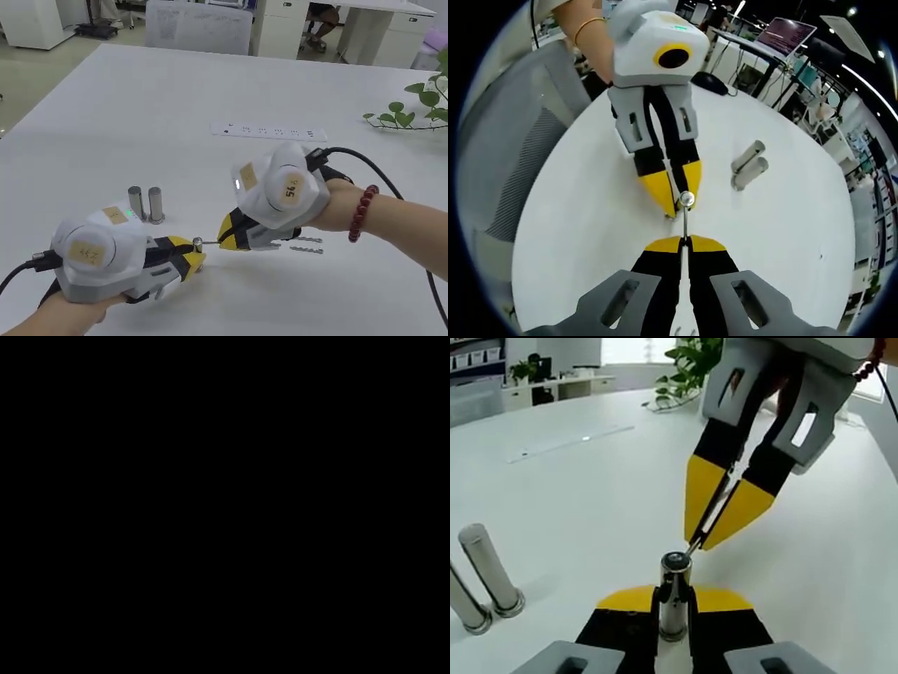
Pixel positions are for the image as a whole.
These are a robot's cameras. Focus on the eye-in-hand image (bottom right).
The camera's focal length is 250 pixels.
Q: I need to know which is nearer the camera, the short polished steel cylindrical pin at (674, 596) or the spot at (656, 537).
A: The short polished steel cylindrical pin at (674, 596).
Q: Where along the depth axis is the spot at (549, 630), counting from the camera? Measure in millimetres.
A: 128 millimetres.
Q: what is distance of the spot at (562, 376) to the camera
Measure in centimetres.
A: 297.9 centimetres.
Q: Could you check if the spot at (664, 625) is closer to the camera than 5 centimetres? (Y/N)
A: N.
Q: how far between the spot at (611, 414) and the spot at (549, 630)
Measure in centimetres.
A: 64.2 centimetres.
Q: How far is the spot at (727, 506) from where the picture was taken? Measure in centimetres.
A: 12.6 centimetres.
